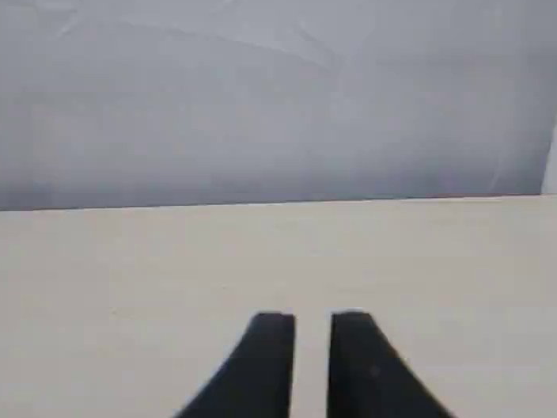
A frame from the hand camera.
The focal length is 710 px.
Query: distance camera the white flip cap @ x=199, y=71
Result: I don't see a white flip cap.
Query: How far into the scene is the grey backdrop @ x=188, y=58, counting from the camera?
Result: approximately 64.3 cm
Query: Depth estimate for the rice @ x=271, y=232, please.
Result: I can't find the rice in this picture.
Query: Need depth of the spot at pixel x=243, y=153 from the camera.
Result: approximately 68.6 cm
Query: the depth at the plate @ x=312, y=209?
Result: This image doesn't seem to have a plate in it.
